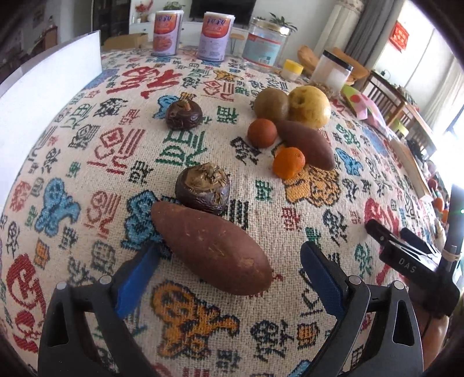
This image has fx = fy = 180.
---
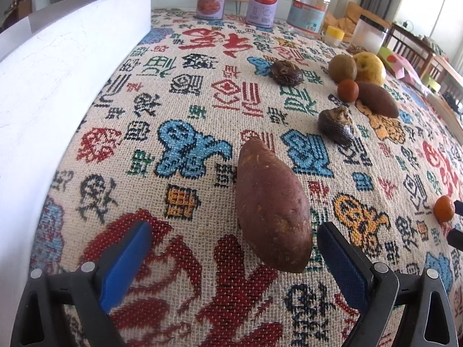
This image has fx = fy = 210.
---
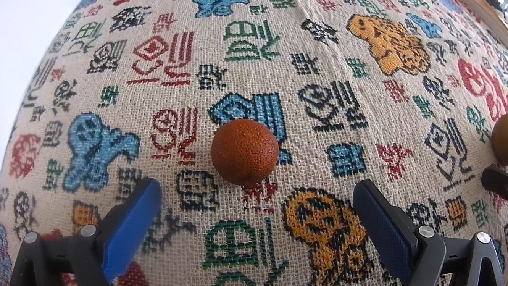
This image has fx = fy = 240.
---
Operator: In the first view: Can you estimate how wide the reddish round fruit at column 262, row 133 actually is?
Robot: From the image, the width of the reddish round fruit at column 262, row 133 is estimated at 3 cm.
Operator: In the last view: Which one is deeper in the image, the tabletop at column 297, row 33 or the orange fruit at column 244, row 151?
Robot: As for the orange fruit at column 244, row 151 and the tabletop at column 297, row 33, the farther away is the tabletop.
